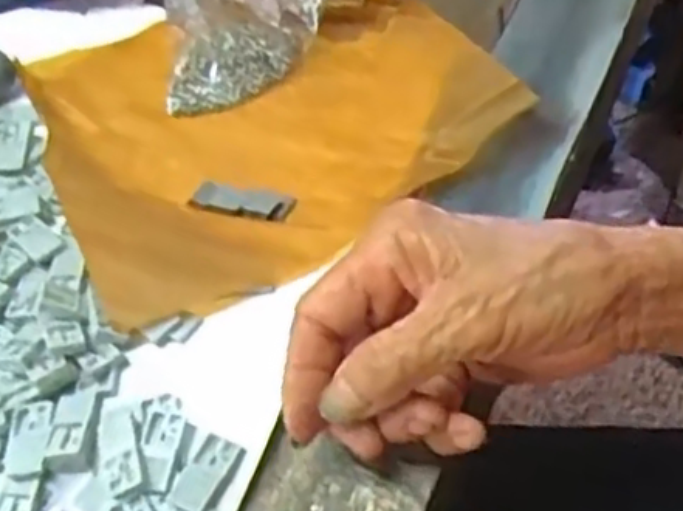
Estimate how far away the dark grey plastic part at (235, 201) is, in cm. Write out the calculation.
Endpoints: (192, 194), (292, 210)
Real size ≈ 4.3 cm
Size in pixels = sqrt((292 - 192)^2 + (210 - 194)^2) = 101 px
Focal length ≈ 940 px
Distance = focal length * real size / size in pixels = 940 * 4.3 / 101 = 40.0 cm
